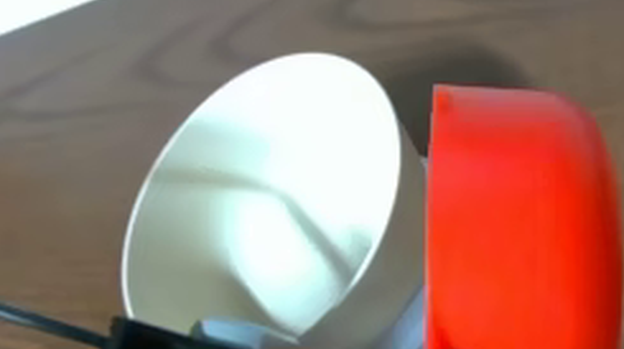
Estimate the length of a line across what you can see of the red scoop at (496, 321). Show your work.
True size ~ 2.3 cm
Opposite edges: (427, 320), (621, 323)
Apparent size = sqrt((621 - 427)**2 + (323 - 320)**2) = 194 px
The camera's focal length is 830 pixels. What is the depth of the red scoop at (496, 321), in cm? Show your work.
Depth = focal length * true size / apparent size = 830 * 2.3 / 194 = 9.8 cm
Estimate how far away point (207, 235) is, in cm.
45.9
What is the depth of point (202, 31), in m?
0.655
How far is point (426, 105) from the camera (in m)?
0.503
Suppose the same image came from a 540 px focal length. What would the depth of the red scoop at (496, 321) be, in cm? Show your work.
Depth = focal length * true size / apparent size = 540 * 2.3 / 194 = 6.4 cm
